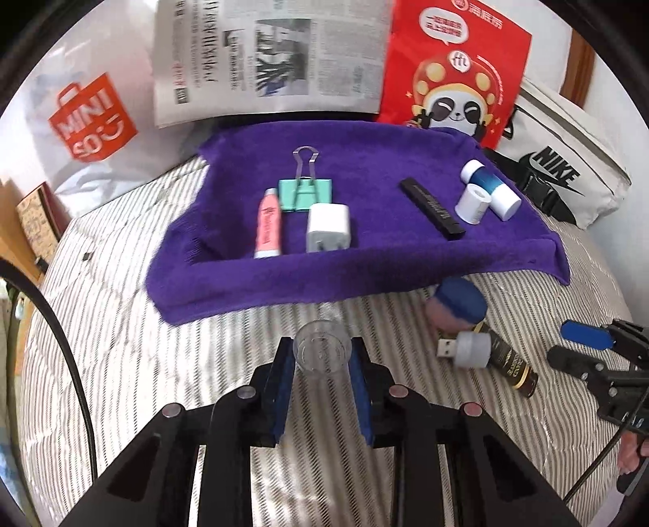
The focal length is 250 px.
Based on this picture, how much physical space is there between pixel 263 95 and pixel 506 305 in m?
0.324

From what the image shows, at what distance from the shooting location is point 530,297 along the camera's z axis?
0.173m

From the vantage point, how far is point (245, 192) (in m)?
0.207

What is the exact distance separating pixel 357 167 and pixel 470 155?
17.6 centimetres

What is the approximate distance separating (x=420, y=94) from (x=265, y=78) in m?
0.195

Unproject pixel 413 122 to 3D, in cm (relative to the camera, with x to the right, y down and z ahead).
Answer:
(12.5, -21.6, 27.1)

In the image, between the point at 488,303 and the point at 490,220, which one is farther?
the point at 490,220

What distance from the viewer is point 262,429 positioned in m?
0.064

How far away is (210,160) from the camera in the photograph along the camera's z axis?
197mm

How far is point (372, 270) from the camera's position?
143 mm

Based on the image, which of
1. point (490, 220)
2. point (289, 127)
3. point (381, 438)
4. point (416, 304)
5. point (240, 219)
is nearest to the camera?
point (381, 438)

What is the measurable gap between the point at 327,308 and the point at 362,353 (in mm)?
59

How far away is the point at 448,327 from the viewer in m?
0.141

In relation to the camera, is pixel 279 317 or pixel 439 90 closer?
pixel 279 317

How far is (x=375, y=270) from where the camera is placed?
143 millimetres

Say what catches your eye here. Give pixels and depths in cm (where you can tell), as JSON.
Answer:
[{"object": "blue-and-white bottle", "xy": [491, 189], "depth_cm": 21.4}, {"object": "small clear plastic cup", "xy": [323, 345]}, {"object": "white Miniso bag", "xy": [89, 118]}, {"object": "pink tube", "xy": [268, 224], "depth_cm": 17.5}, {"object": "purple towel", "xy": [365, 260], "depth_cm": 13.8}, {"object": "black stick", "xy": [431, 207], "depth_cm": 20.3}]

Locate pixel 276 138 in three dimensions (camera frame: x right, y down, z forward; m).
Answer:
(-0.049, -0.161, 0.244)

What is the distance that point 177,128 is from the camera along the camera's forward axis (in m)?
0.213
